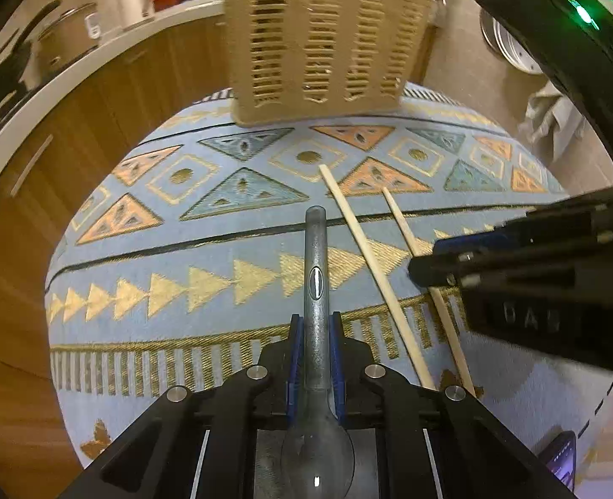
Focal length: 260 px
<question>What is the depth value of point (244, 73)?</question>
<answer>6.8 inches</answer>
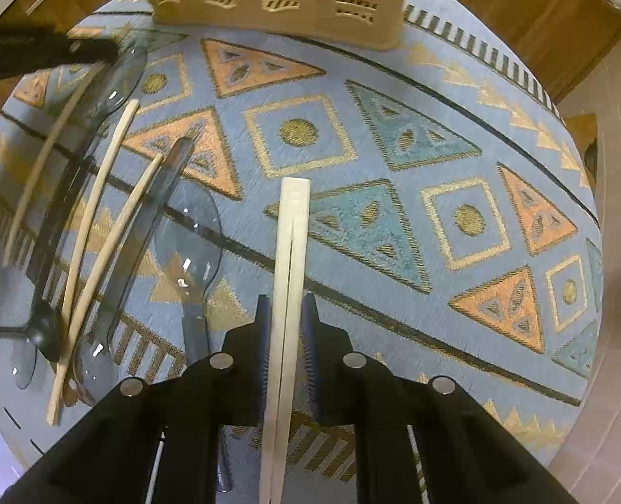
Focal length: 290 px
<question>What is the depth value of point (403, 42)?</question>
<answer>5.8 inches</answer>
